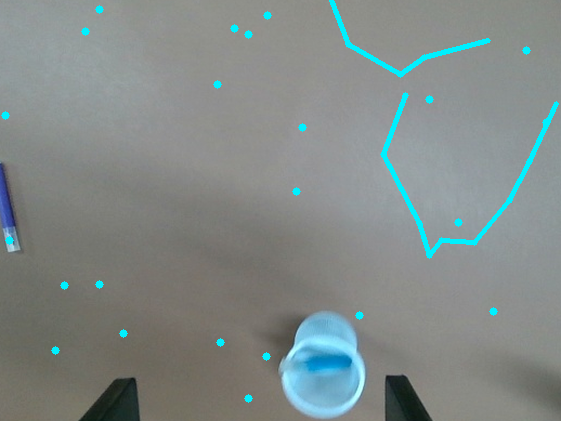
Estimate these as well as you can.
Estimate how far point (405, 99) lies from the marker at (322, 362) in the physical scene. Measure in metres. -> Approx. 0.343 m
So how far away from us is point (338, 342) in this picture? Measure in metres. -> Approx. 0.445 m
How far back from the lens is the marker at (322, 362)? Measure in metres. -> Approx. 0.520 m
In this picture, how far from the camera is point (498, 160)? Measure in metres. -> Approx. 0.501 m
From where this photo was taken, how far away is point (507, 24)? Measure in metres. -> Approx. 0.493 m
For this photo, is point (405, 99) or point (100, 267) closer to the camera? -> Point (405, 99)
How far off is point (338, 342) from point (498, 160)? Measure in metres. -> Approx. 0.291 m
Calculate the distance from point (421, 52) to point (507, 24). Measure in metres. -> Approx. 0.101 m
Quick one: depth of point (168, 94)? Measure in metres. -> Approx. 0.566 m
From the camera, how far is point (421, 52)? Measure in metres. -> Approx. 0.511 m
